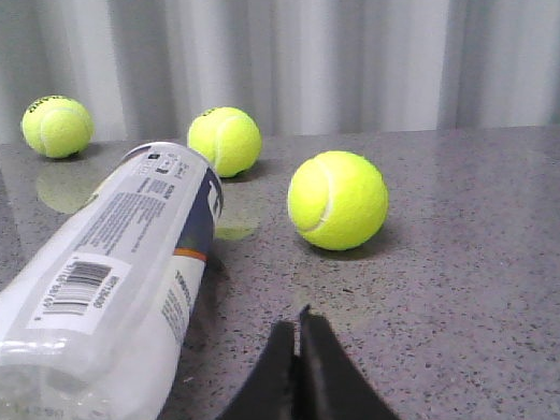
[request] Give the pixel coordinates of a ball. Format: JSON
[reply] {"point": [338, 200]}
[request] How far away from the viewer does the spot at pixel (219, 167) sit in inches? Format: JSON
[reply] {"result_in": 19.0}
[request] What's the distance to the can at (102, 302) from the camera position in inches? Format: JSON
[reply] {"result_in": 7.4}
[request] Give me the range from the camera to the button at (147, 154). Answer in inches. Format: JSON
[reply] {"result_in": null}
